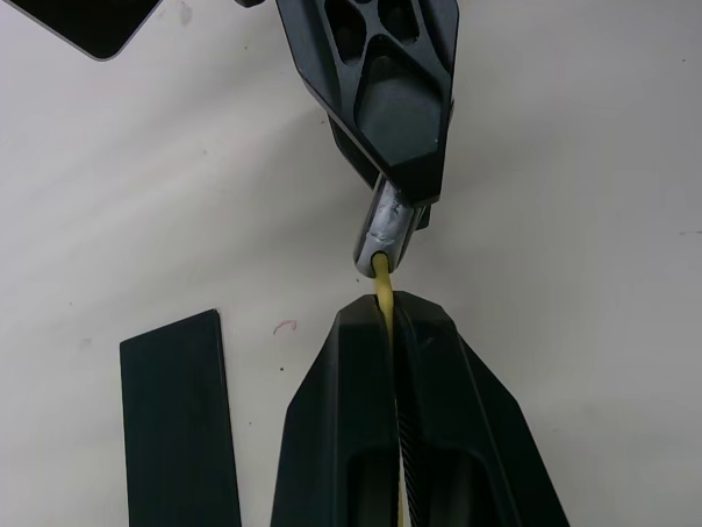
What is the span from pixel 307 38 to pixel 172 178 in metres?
0.19

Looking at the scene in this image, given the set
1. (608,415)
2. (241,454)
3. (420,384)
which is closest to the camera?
(420,384)

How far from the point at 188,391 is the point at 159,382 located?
19 mm

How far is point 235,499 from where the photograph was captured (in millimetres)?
175

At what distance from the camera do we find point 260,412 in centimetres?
18.3

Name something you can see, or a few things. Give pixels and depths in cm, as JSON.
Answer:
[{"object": "yellow strap", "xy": [382, 285], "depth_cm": 9.4}]

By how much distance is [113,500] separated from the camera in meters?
0.21

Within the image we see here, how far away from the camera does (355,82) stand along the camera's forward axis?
3.08 inches

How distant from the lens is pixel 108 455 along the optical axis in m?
0.21

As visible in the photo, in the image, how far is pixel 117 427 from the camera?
0.712ft

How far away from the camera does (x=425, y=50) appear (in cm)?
7.8

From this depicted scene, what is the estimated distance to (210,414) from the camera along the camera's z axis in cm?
19.0

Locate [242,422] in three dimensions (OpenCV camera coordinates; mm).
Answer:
(-45, 65, 186)

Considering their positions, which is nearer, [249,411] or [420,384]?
[420,384]

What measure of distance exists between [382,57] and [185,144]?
0.632ft

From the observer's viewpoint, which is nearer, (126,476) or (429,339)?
(429,339)

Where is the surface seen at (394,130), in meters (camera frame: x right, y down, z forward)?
(0.008, -0.023, 0.080)

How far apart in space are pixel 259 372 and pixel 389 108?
138 mm
